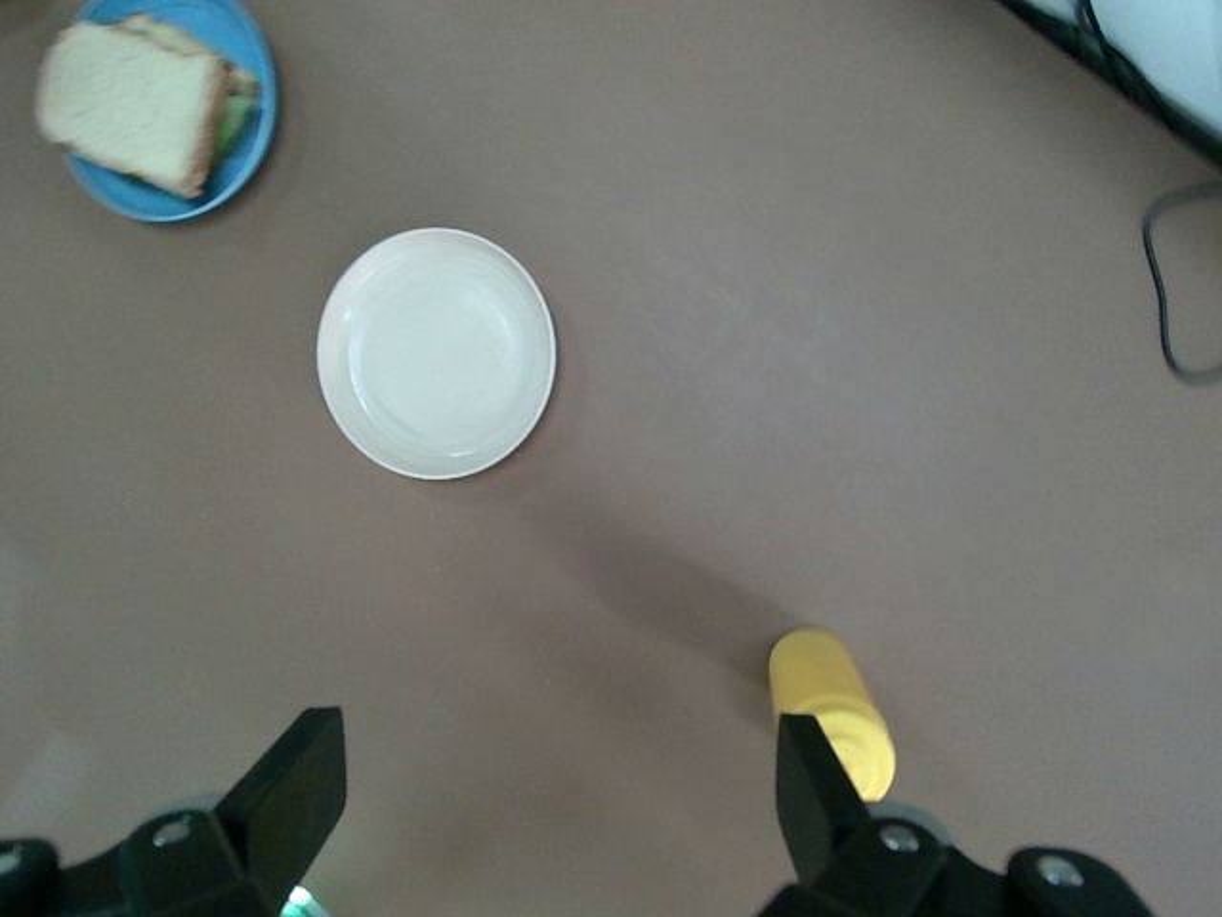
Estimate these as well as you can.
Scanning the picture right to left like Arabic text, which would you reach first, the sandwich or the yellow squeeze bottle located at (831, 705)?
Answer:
the yellow squeeze bottle
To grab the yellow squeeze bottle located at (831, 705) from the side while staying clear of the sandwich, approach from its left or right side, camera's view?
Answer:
right
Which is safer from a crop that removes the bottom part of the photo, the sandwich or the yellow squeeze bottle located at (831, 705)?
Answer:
the sandwich
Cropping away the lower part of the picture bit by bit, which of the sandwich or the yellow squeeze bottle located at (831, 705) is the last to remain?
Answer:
the sandwich
